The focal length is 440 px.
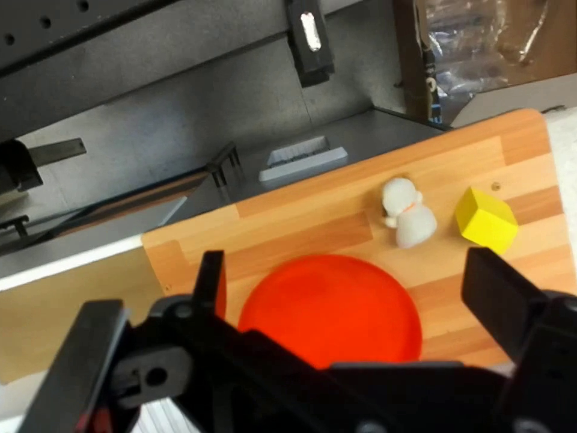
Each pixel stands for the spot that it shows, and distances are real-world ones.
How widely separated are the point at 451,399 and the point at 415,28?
0.55 meters

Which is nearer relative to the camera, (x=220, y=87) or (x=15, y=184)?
(x=15, y=184)

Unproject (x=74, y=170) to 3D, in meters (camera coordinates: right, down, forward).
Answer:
(-0.510, -0.110, 1.032)

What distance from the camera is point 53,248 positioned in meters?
0.57

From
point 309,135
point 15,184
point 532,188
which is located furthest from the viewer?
point 309,135

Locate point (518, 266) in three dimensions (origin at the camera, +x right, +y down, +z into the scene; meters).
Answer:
(0.224, 0.049, 0.439)

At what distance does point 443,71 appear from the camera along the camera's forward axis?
843mm

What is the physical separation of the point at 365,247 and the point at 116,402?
1.178ft

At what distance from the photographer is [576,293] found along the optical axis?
0.44 m

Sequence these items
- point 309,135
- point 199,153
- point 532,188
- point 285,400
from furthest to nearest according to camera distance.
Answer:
point 199,153 → point 309,135 → point 532,188 → point 285,400

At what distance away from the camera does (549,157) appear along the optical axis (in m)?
0.41

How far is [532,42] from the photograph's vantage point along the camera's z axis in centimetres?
83.7

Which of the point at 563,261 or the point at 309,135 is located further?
the point at 309,135

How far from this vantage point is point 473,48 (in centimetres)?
83.3

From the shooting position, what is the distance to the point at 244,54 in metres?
0.95

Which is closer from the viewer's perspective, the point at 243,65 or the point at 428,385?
the point at 428,385

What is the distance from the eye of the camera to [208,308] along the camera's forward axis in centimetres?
11.6

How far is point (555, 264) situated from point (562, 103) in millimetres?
252

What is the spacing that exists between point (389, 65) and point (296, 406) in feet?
3.13

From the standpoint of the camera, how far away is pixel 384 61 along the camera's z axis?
936 mm

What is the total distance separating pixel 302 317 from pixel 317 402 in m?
0.39

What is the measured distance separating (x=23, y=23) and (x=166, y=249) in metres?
0.25

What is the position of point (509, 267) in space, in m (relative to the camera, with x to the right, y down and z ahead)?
(0.070, 0.016, 0.142)
